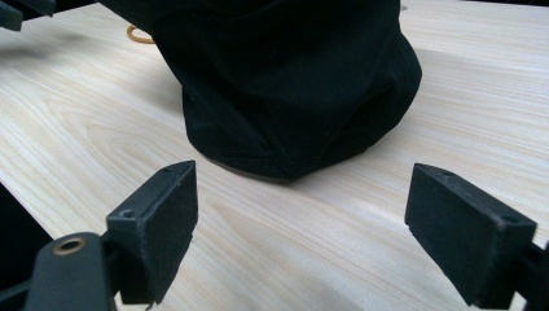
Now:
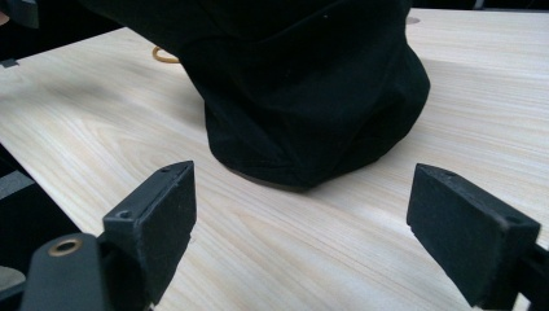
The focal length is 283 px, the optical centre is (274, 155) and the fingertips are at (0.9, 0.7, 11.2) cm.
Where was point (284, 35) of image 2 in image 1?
[268, 12]
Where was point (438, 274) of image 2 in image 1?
[426, 271]
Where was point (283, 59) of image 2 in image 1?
[266, 40]
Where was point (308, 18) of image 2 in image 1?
out of view
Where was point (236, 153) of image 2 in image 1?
[215, 142]
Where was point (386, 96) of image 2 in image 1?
[378, 83]
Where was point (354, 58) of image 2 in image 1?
[345, 42]
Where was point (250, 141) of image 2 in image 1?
[230, 129]
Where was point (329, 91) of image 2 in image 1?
[317, 76]
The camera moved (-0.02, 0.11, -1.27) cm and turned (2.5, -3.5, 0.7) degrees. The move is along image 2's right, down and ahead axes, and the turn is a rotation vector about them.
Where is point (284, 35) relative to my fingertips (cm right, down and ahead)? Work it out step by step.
Match in image 1: (268, 12)
Lens distortion: small
Corrected for the turn = (268, 12) rotated by (-2.5, 3.5, -0.7) degrees = (284, 27)
Shift in y = 27 - 35 = -8 px, too small to triangulate
Depth by eye ≈ 14.0 cm
Right of the camera = (x - centre x) × depth / focal length = (284 - 274) × 14.0 / 283 = 0.5 cm
Down from the camera = (y - centre y) × depth / focal length = (35 - 155) × 14.0 / 283 = -5.9 cm
Offset = (right, down, depth) - fingertips = (0.5, -5.9, 14.0) - (0.9, 0.7, 11.2) = (-0.4, -6.6, 2.8) cm
Between the fingers? no
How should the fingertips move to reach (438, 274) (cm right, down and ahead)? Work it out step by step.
Match in image 1: (426, 271)
Lens distortion: small
Corrected for the turn = (426, 271) rotated by (-2.5, 3.5, -0.7) degrees = (454, 288)
Shift in x = 454 - 438 = 16 px
Pixels from centre = 454 - 274 = 180 px
Depth = (focal length × move right - pixels from centre × move ahead) / shift = (283 × (-0.02) - 180 × (-1.27)) / 16 = (-5.66 - (-228.6)) / 16 = 222.94 / 16 = 13.9 cm
Right of the camera ≈ 8.2 cm
Down from the camera ≈ 5.9 cm
Offset = (right, down, depth) - fingertips = (8.2, 5.9, 13.9) - (0.9, 0.7, 11.2) = (7.3, 5.2, 2.7) cm
Between the fingers? no
